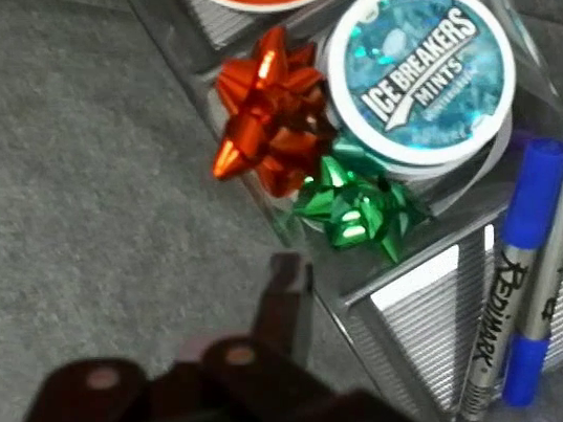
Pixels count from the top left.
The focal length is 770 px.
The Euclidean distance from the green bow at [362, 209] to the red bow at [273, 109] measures 60 mm.
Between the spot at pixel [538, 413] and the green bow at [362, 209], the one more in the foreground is the green bow at [362, 209].
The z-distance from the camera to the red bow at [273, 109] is 294 mm.
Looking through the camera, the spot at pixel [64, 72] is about 367 mm away.
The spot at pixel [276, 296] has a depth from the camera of 137 mm.
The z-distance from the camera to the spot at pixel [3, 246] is 386 mm.
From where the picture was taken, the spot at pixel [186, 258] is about 384 mm away.
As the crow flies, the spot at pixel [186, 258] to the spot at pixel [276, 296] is 251 mm.
